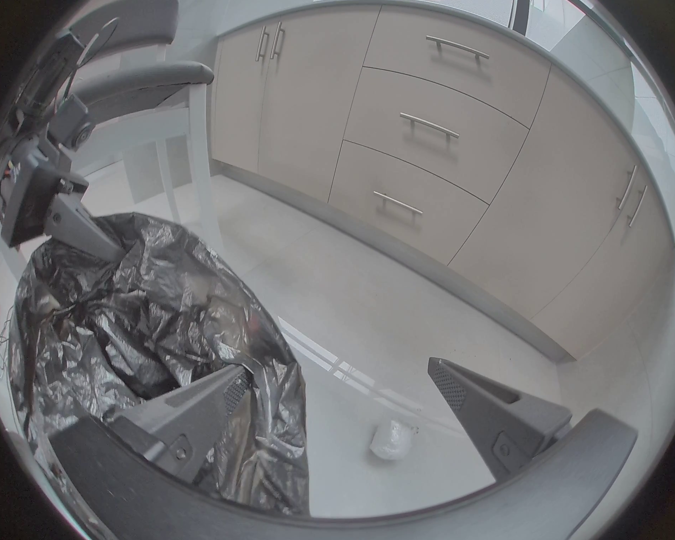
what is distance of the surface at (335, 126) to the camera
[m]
Around 0.462 m
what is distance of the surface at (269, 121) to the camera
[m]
Around 0.545 m
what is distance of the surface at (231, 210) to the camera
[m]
Around 0.672 m
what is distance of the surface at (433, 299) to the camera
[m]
Around 0.572 m
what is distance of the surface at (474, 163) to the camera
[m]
Around 0.346 m
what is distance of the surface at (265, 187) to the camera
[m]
Around 0.800 m
